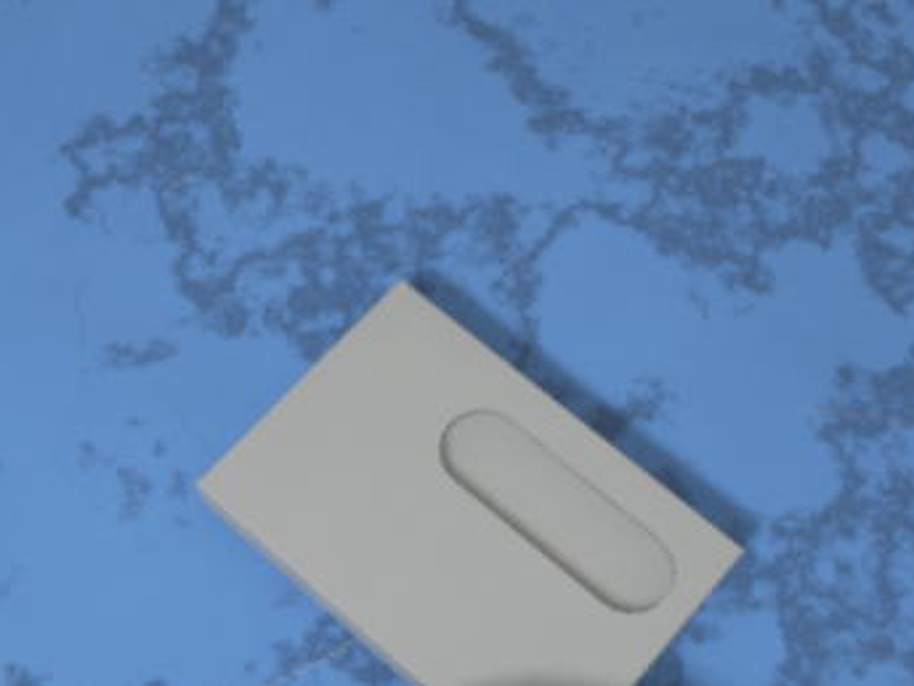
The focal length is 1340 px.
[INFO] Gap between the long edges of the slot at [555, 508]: 2 cm
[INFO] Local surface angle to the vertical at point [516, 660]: 90°
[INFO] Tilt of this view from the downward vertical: 26°
